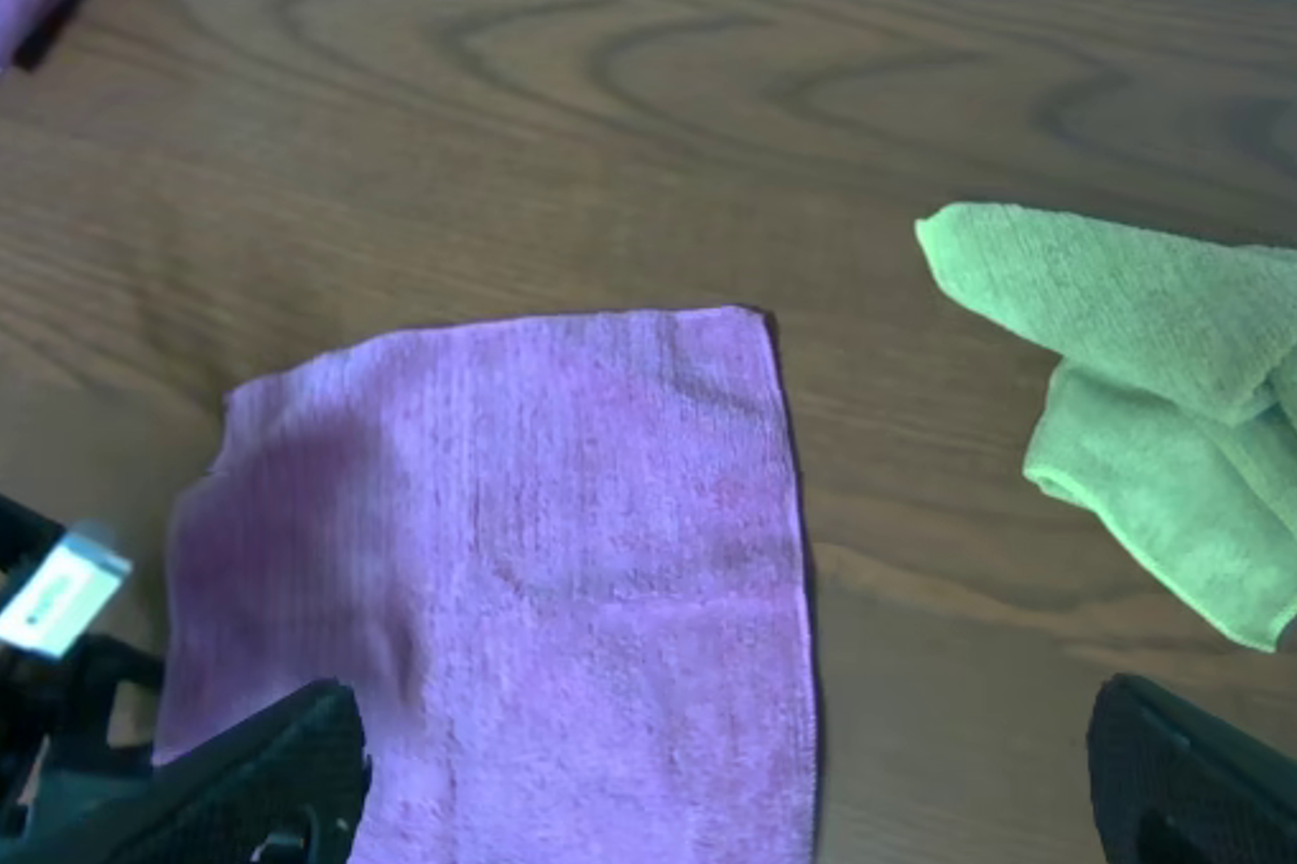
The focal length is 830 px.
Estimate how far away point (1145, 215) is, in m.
0.398
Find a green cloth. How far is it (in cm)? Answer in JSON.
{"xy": [1285, 432], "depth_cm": 34.2}
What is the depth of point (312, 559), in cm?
40.7
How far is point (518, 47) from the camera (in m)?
0.464
